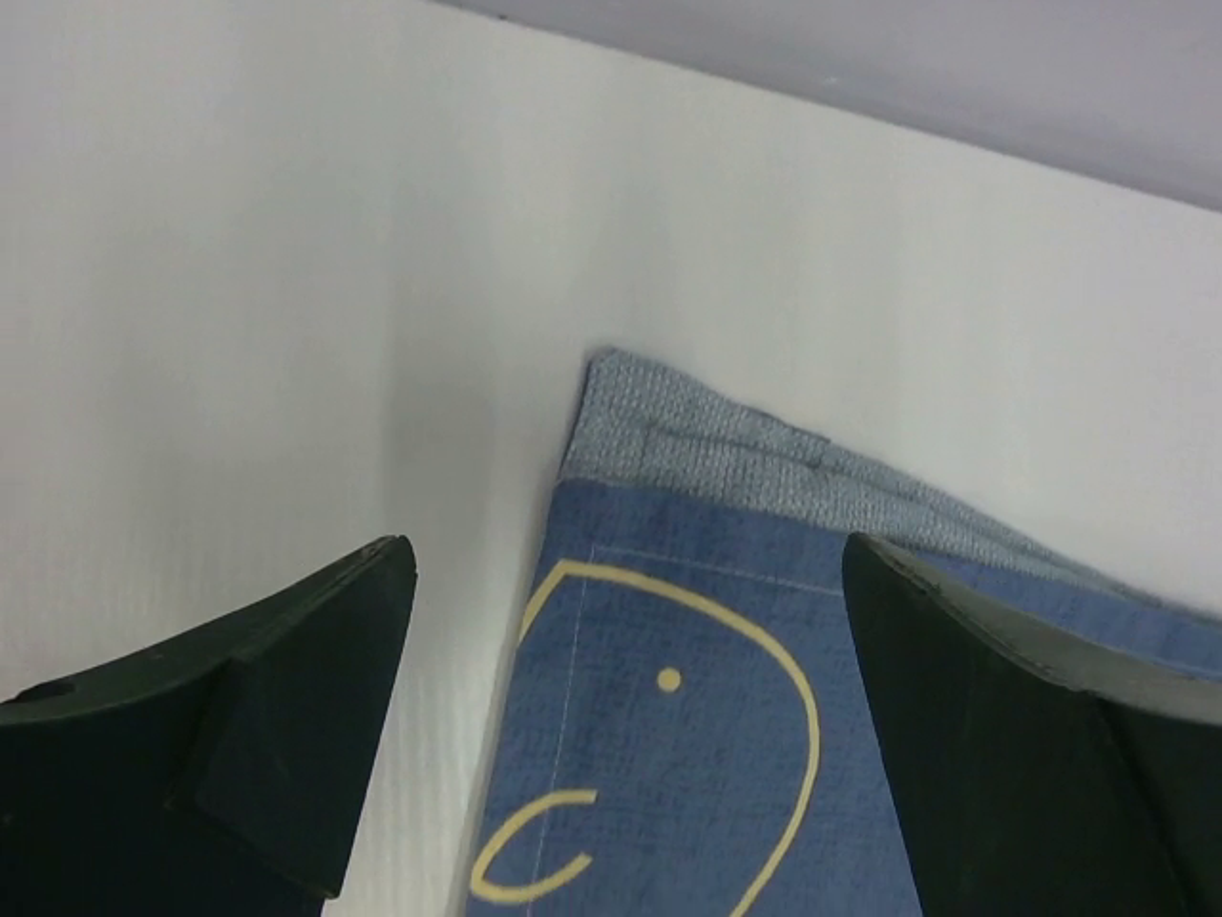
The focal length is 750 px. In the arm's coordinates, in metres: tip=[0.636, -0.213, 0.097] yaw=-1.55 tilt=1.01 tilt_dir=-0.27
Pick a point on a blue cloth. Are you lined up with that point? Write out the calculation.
Blue cloth: pixel (663, 749)
Going straight down, the gripper lands at: (535, 545)
Offset right in the picture ≈ 0.038 m
Offset up in the picture ≈ -0.060 m
Picture right, in the arm's axes = (cos(yaw), sin(yaw)) = (cos(-1.55), sin(-1.55)) = (0.021, -1.000)
Picture up, in the arm's axes = (-sin(yaw), cos(yaw)) = (1.000, 0.021)
Move = offset right * picture right + offset up * picture up = 0.038 * (0.021, -1.000) + (-0.060) * (1.000, 0.021) = (-0.059, -0.039) m
Goal = tip + move = (0.636, -0.213) + (-0.059, -0.039) = (0.577, -0.252) m
Length of the move = sqrt((-0.059)^2 + (-0.039)^2) = 0.071 m
Lined up (within 0.02 m)? 0.071 >= 0.02, so no
